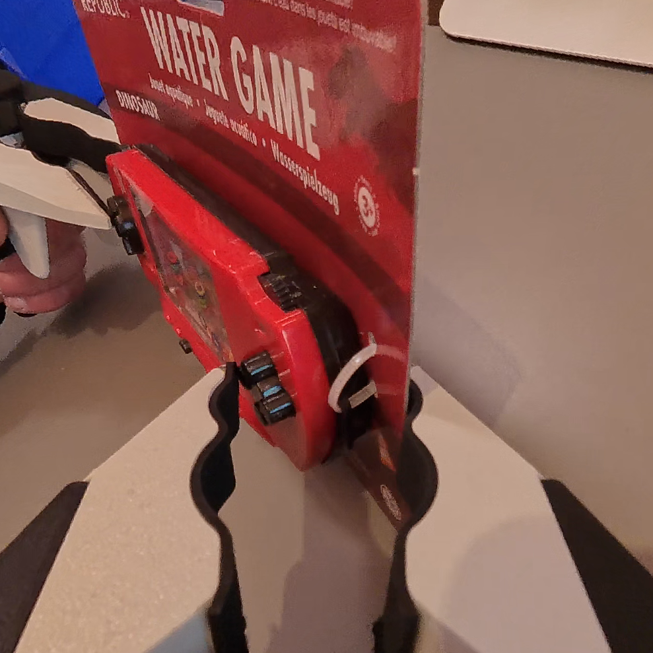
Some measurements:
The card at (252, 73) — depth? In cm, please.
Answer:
Estimated at 12.6 centimetres.
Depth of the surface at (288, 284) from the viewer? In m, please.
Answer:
0.132 metres or so.
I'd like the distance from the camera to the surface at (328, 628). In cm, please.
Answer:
Roughly 15.7 centimetres.
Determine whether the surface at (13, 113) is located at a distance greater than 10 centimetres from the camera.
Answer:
yes
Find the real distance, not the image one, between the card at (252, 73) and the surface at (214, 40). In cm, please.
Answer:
Roughly 1.7 centimetres.
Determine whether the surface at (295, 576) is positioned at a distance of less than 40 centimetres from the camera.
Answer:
yes
